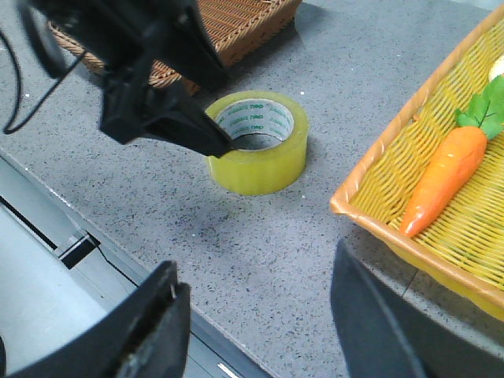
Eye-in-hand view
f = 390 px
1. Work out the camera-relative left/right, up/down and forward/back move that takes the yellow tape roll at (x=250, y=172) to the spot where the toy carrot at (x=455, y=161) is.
Right: 18.3 cm, then up: 1.0 cm, then back: 1.7 cm
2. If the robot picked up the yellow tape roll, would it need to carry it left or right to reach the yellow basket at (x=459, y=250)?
Right
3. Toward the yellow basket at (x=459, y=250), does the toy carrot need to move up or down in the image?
Down
